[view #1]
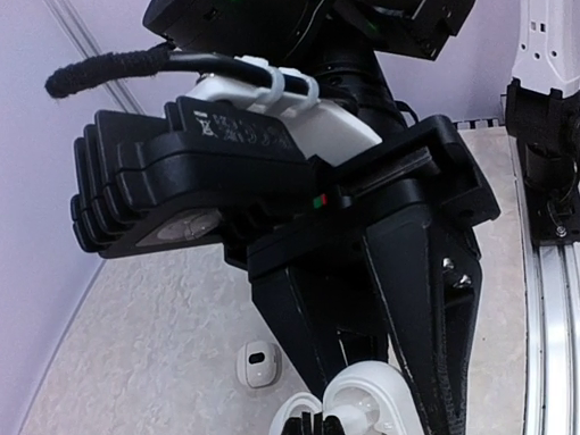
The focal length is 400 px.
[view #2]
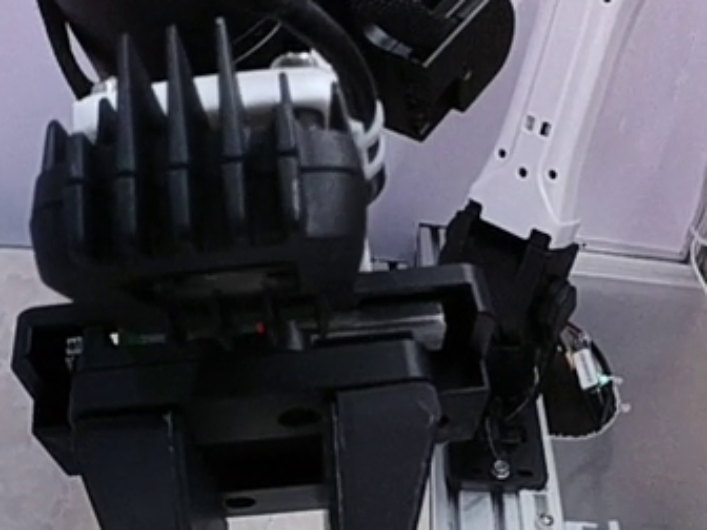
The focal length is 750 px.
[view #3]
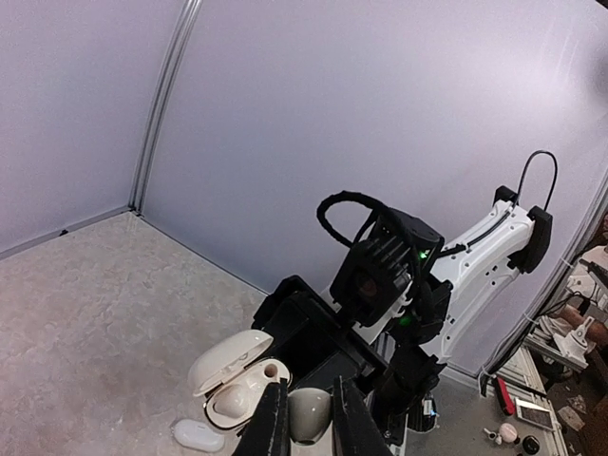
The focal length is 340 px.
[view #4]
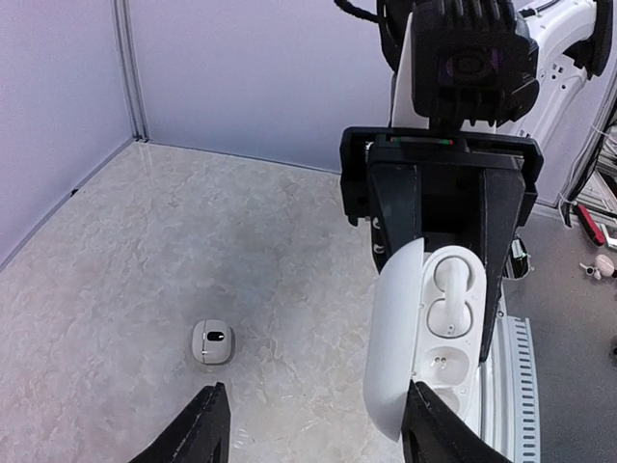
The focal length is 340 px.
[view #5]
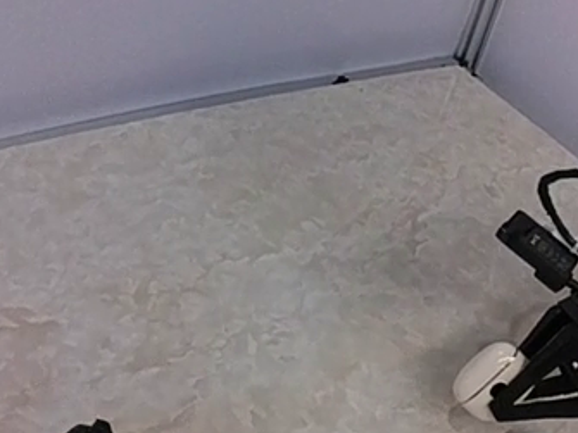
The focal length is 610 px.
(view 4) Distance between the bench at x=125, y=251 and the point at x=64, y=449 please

~306 millimeters.

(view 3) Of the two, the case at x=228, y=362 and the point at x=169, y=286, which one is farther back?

The point at x=169, y=286.

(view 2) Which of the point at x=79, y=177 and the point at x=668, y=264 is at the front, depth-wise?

The point at x=79, y=177.

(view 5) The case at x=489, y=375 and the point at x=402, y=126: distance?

~383 millimeters.

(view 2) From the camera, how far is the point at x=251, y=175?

~69 millimeters.

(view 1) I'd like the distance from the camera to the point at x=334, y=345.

~133 millimeters.

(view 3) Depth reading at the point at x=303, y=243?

~756 millimeters.

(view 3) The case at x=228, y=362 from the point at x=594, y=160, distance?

~759 millimeters.

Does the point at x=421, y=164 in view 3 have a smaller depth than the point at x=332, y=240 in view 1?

Nope.

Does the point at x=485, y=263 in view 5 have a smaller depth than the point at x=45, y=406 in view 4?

Nope.

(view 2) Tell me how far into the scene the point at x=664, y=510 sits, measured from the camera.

~467 millimeters.

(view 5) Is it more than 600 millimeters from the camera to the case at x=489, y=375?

Nope.

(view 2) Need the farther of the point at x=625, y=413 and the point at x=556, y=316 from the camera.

The point at x=625, y=413.

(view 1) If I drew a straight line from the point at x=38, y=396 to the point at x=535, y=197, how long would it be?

~808 millimeters.

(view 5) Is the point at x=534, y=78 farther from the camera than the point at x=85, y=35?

Yep.

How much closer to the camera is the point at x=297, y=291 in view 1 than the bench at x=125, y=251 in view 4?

337 millimeters.

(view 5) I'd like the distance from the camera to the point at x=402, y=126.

~699 millimeters.

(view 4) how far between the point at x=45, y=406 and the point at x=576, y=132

~968 millimeters.

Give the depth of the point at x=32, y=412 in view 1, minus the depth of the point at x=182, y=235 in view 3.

-330 millimeters.

